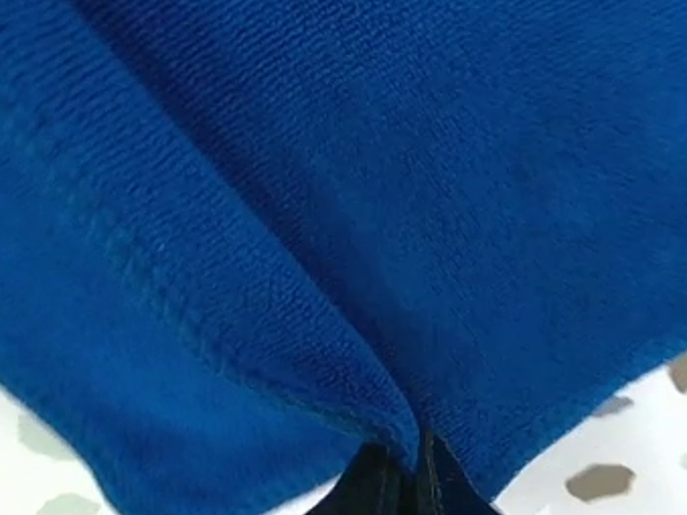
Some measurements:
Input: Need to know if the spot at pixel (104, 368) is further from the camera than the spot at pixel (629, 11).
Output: yes
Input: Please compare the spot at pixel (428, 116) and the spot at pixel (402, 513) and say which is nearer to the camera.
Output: the spot at pixel (402, 513)
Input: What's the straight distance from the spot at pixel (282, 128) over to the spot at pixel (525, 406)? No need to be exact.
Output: approx. 71 mm
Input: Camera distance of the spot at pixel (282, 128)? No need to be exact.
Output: approx. 130 mm
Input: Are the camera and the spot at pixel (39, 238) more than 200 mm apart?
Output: no
